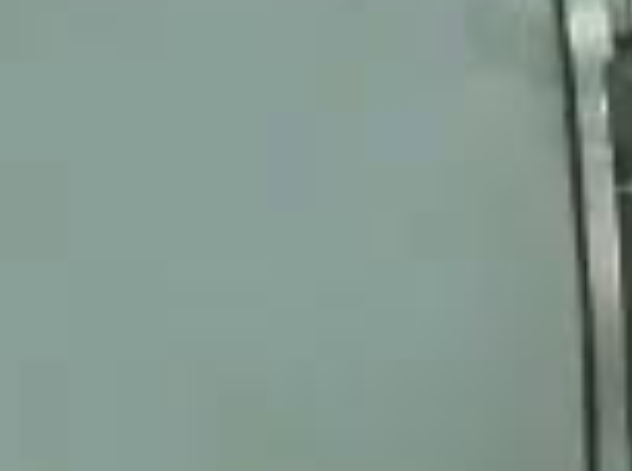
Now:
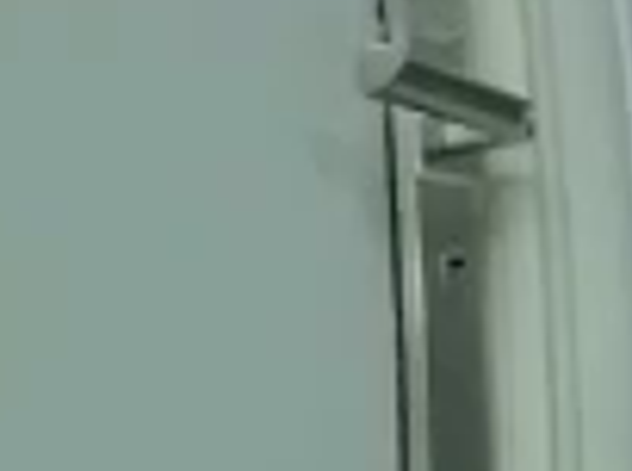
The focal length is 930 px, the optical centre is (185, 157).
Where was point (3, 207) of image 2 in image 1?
[11, 60]
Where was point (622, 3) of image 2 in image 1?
out of view
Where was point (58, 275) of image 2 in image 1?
[107, 181]
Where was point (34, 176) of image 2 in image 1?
[65, 13]
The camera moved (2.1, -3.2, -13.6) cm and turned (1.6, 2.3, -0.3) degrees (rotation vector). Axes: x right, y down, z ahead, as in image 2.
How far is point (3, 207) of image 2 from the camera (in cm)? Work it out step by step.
Match in image 1: (11, 60)
Lens distortion: small
Without the rotation = (11, 60) rotated by (-1.6, -2.3, 0.3) degrees = (-27, 84)
Parallax in y = 84 - 207 = -123 px
Pixels from centre = 84 - 157 = -73 px
Depth = (focal length · move down - pixels from centre · move ahead) / parallax = (930 · (-3.2) - (-73) · (-13.6)) / (-123) = (-2976 - 992.8) / (-123) = -3968.8 / (-123) = 32.3 cm
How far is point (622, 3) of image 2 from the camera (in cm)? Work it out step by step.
Match in image 1: out of view, so can't triangulate
Depth ≈ 56.9 cm
